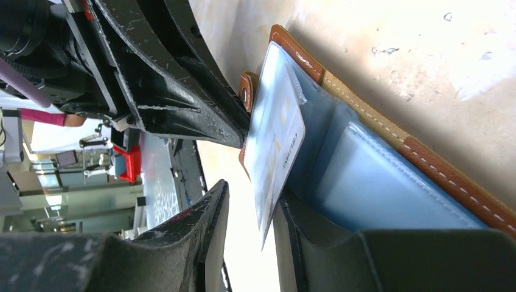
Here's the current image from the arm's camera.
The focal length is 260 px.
Prompt: how far is the white card at (274, 143) away from the gripper tips
Response: 3.1 centimeters

